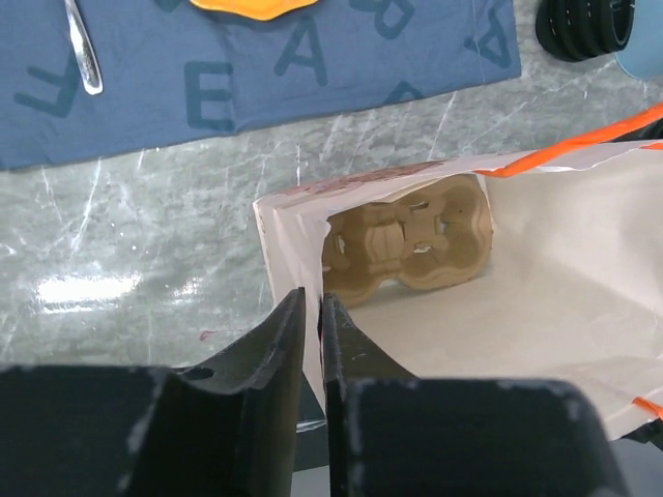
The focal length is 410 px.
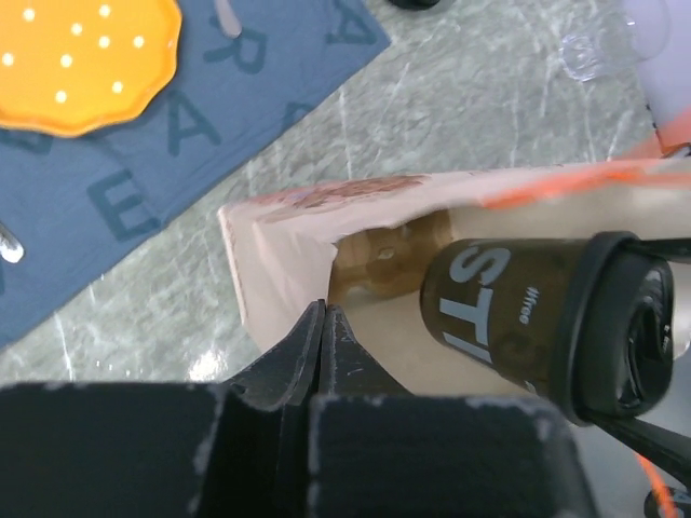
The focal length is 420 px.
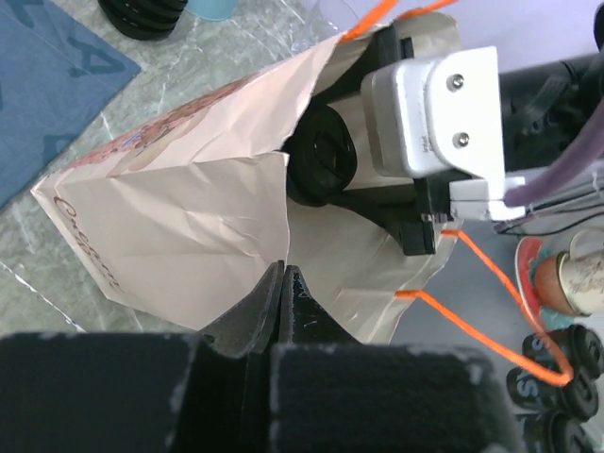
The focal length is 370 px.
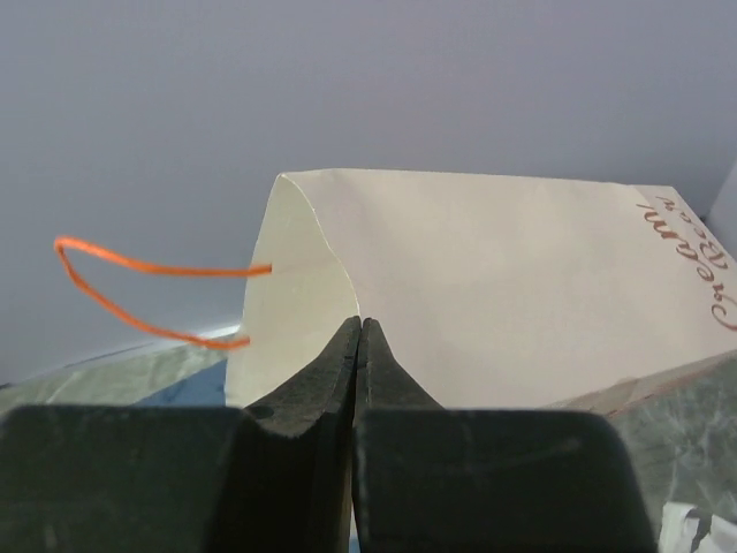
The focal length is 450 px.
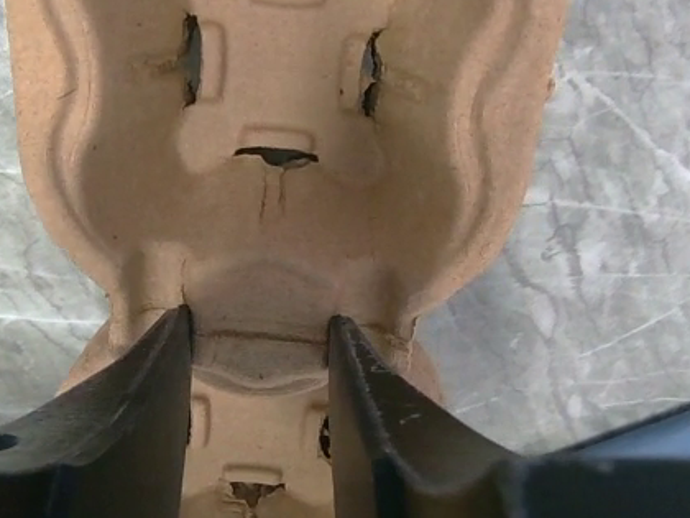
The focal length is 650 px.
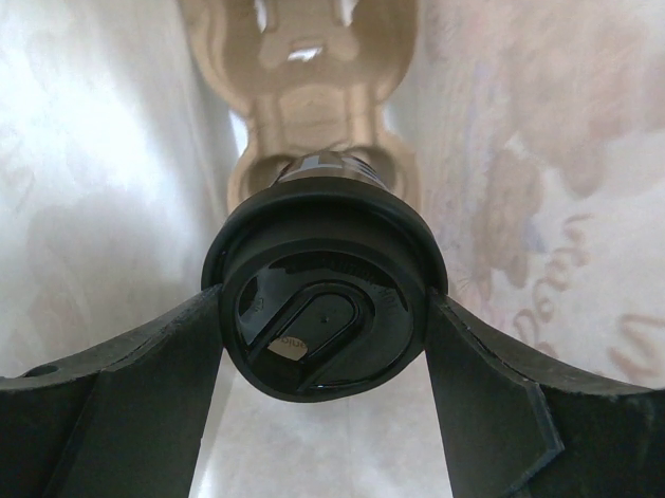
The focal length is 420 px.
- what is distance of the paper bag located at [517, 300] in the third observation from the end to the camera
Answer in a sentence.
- The paper bag located at [517, 300] in the third observation from the end has a depth from the camera of 0.201 m.
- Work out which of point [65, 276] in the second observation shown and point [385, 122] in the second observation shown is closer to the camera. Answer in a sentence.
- Depth-wise, of point [65, 276] in the second observation shown and point [385, 122] in the second observation shown, the nearer is point [65, 276] in the second observation shown.
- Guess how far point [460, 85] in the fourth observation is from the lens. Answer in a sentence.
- The z-distance from the camera to point [460, 85] in the fourth observation is 0.334 m.
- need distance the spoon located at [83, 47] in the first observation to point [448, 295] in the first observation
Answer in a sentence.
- A string stretched from the spoon located at [83, 47] in the first observation to point [448, 295] in the first observation would measure 0.364 m.
